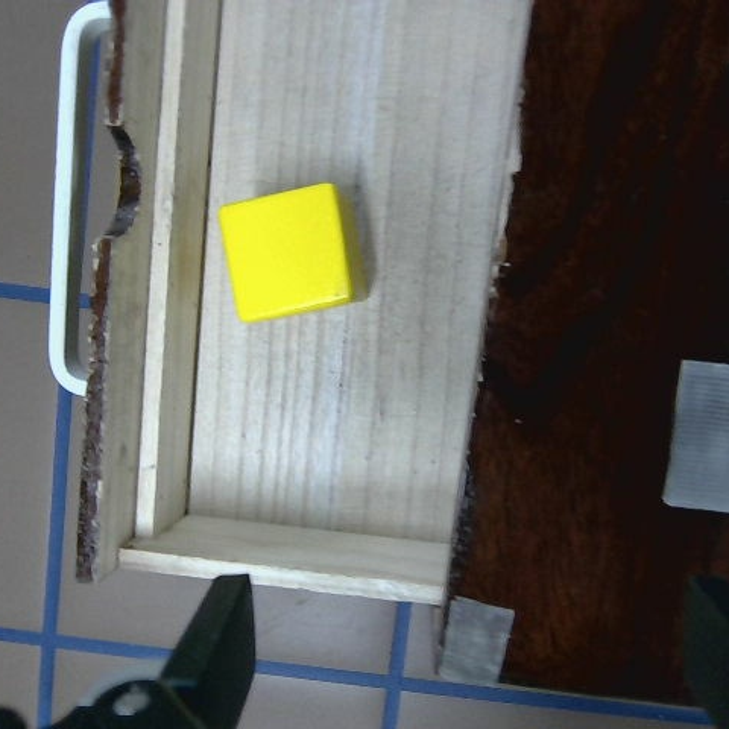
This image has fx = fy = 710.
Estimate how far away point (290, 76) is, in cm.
32.6
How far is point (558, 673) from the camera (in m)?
0.261
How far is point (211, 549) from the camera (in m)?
0.313
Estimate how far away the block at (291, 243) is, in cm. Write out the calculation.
Physical span: about 4.8 cm
Opposite edges: (281, 193), (305, 312)
Span in the image = sqrt((305 - 281)^2 + (312 - 193)^2) = 121 px
Depth = focal length * physical span / span in the image = 710 * 4.8 / 121 = 28.2 cm
